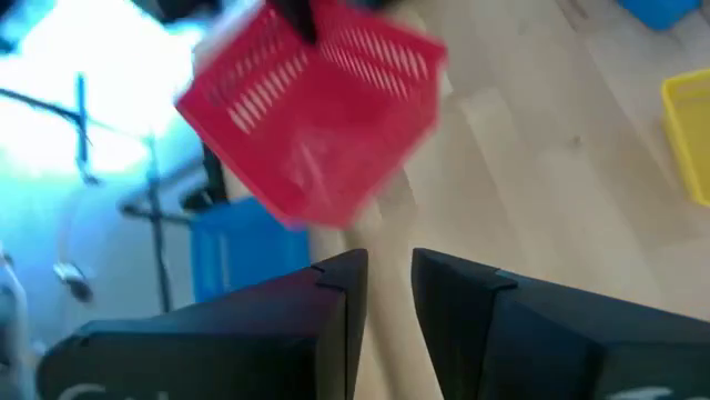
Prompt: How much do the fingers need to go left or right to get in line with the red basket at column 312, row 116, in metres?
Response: left 0.044 metres

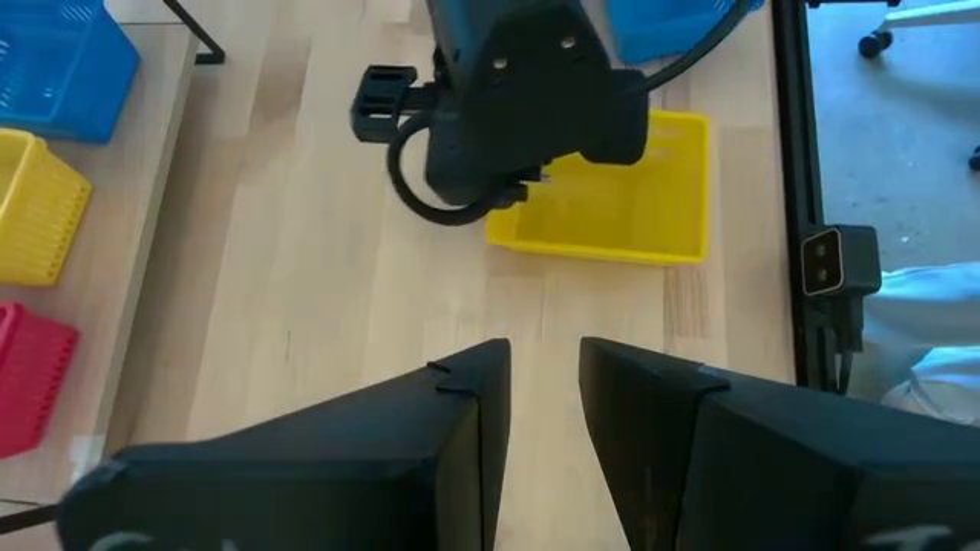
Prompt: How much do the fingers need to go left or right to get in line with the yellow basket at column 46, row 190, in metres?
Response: left 0.349 metres

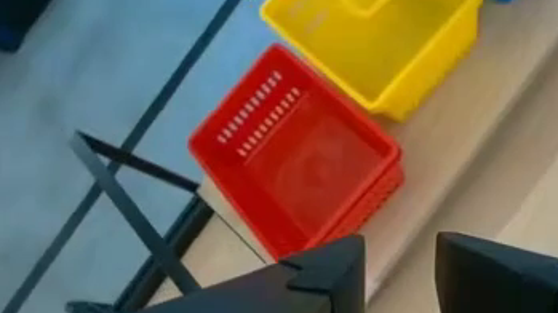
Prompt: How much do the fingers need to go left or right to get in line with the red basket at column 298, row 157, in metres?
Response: left 0.053 metres

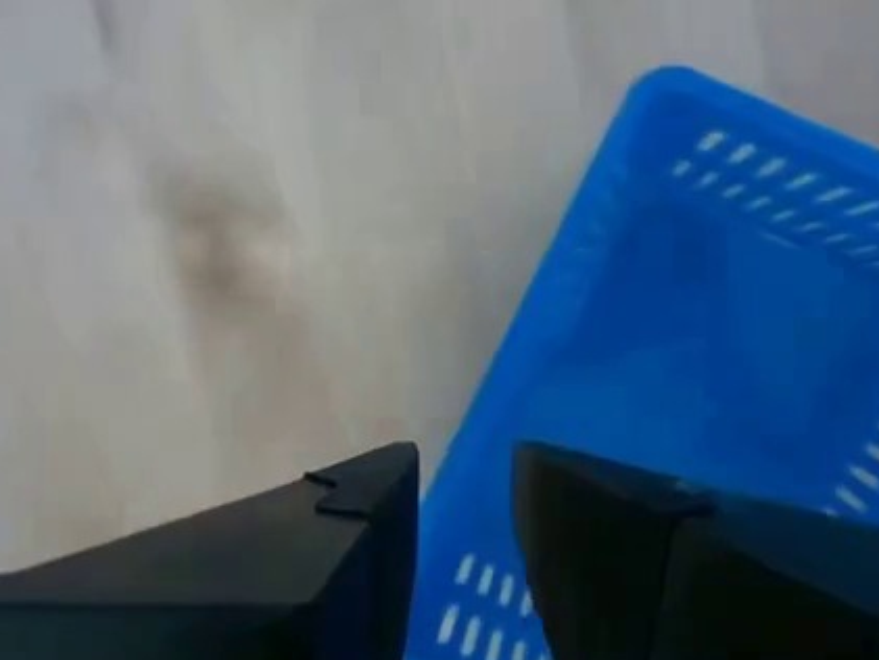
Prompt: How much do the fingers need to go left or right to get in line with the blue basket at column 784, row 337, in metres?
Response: right 0.107 metres

